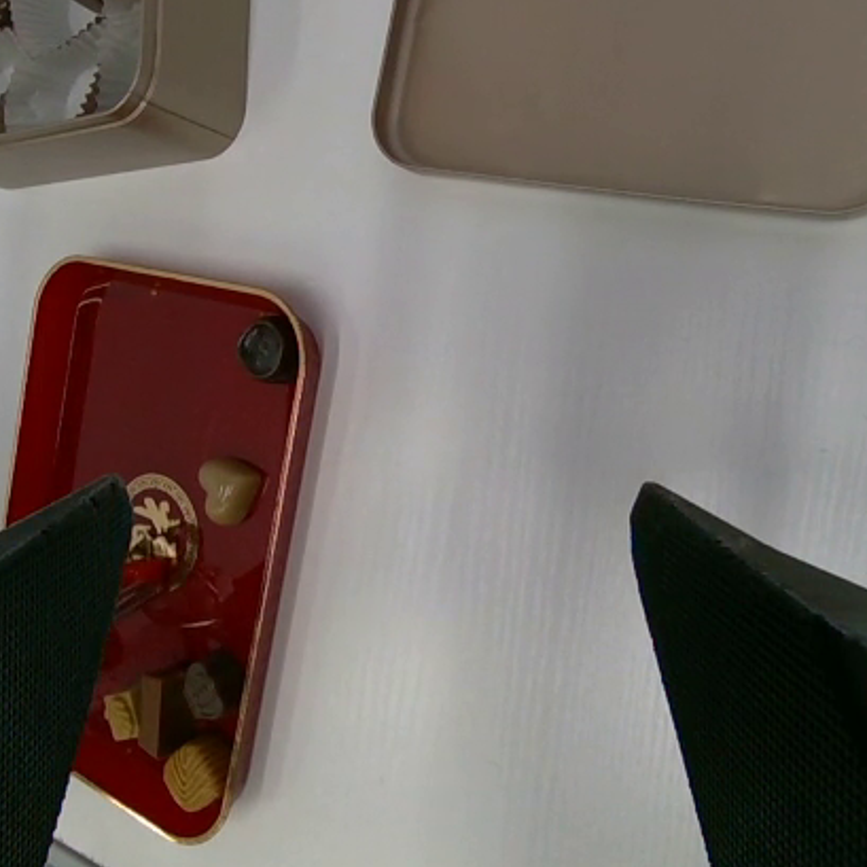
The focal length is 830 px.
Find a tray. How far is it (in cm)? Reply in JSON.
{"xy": [138, 391], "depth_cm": 39.2}
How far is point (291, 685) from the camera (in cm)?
34.7
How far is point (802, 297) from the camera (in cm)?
25.3
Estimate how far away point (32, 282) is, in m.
0.435
